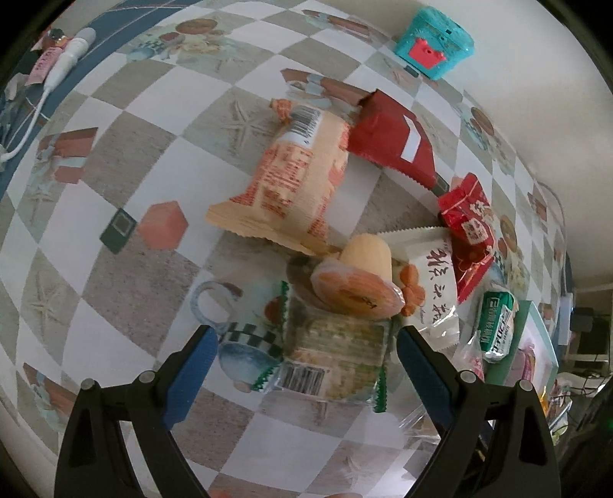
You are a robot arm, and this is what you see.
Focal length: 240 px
Of the orange biscuit pack located at <295, 180> and the white bag located at <432, 287>, the camera is closer to the orange biscuit pack.
Of the spot at <380, 86> and the dark red sachet located at <390, 138>, the camera is closer to the dark red sachet located at <390, 138>.
Of the spot at <181, 357> and the spot at <335, 352>, the camera is closer to the spot at <181, 357>.
Of the spot at <393, 287> and the spot at <261, 364>, the camera is closer to the spot at <393, 287>.
The photo places the jelly cup located at <356, 280> at a depth of 4.2 in.
The camera's distance to the spot at <213, 217> comes out to 4.1 in.
By my estimate, the spot at <356, 331> is 4.7 in from the camera.
The direct distance between the jelly cup located at <356, 280> and the white bag located at <432, 287> works out to 2.7 in.
